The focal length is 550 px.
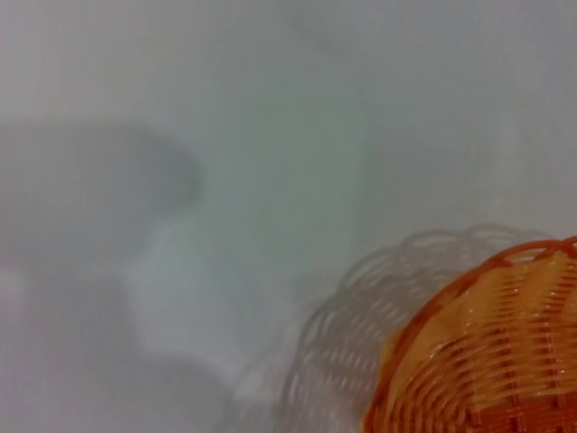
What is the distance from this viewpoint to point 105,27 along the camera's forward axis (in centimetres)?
21.5

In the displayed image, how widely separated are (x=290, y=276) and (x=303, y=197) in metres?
0.03

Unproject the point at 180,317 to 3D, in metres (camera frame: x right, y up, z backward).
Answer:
(-0.037, -0.036, -0.201)

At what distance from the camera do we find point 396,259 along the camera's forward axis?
0.752 feet

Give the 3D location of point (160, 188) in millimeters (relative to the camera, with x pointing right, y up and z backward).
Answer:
(-47, 11, -209)

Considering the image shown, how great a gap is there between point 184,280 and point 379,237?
3.23 inches

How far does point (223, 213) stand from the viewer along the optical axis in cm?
21.4

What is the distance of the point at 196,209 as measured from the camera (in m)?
0.21

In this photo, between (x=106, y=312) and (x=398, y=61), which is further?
(x=398, y=61)

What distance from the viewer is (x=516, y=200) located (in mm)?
252

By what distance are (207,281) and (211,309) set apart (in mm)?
11

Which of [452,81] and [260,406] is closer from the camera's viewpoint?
[260,406]

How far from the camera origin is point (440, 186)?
0.24 m

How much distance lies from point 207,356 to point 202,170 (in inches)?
2.78

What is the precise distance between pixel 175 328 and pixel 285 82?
0.11 metres

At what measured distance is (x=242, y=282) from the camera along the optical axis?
0.21m

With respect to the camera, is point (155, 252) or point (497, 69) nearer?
point (155, 252)

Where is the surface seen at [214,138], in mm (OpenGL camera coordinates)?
(-27, 32, -219)

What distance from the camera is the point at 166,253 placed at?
20.5 cm

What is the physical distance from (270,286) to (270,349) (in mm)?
24

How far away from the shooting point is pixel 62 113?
204mm
